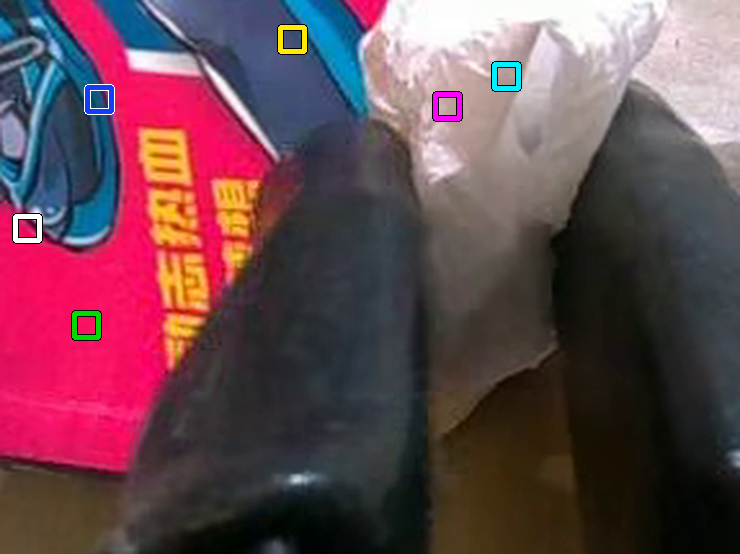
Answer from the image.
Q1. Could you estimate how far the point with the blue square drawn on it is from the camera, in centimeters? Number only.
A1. 12.1

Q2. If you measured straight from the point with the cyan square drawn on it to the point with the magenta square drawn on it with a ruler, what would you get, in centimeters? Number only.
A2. 0.7

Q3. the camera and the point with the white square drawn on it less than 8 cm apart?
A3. No.

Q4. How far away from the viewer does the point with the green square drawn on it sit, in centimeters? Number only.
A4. 11.6

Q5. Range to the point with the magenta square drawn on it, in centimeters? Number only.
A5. 10.4

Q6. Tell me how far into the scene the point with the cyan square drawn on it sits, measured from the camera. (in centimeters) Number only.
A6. 10.0

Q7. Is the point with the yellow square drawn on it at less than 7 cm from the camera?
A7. No.

